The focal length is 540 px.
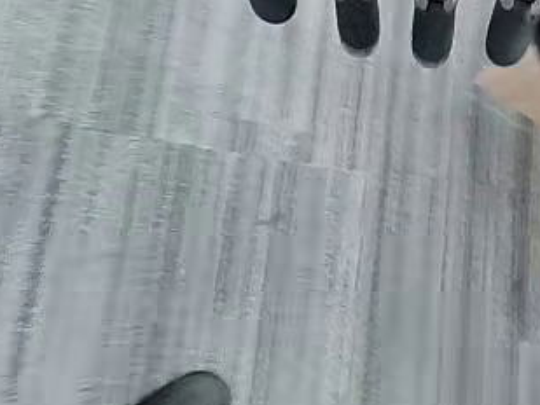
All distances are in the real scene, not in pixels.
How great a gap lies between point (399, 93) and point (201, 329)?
14.59 inches

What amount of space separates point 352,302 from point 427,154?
0.215 meters

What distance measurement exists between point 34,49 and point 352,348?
0.466 metres

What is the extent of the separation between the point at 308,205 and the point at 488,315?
0.280 m

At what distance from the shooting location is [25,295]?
1.950 ft

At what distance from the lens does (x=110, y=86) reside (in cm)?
63.1

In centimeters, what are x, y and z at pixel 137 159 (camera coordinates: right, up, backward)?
(-13.5, 4.7, -62.7)

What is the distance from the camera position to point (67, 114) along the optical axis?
621 mm

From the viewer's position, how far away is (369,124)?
26.77 inches

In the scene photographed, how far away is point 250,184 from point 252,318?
150 mm

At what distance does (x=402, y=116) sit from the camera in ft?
2.261

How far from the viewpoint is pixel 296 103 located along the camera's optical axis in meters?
0.666

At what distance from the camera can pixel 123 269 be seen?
2.008 feet

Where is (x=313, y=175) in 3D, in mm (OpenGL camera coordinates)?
(53, 33, -660)

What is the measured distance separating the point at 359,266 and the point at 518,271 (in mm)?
229

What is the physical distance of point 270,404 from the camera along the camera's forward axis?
620 millimetres

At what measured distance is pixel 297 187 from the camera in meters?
0.654

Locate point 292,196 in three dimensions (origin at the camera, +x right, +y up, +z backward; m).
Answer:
(0.028, 0.008, -0.651)
